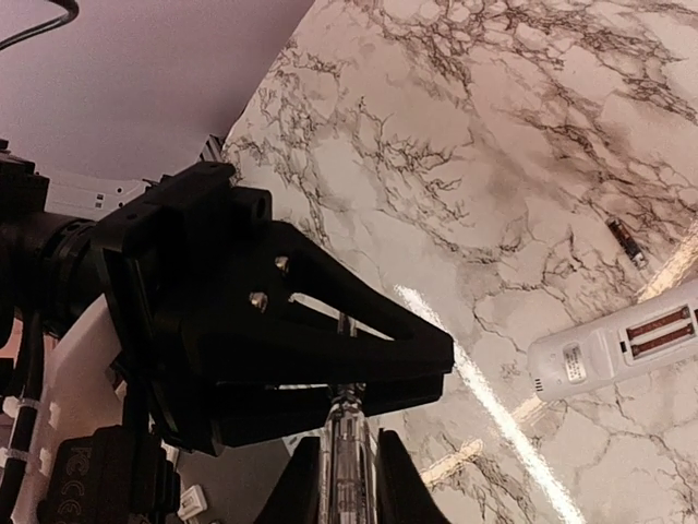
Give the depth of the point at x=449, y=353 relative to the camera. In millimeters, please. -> 115
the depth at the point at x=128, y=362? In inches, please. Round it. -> 4
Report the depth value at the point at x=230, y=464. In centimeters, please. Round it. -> 49
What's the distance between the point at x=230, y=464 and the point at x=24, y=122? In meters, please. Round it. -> 0.68
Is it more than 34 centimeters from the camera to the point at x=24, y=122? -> Yes
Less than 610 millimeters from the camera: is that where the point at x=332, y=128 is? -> Yes
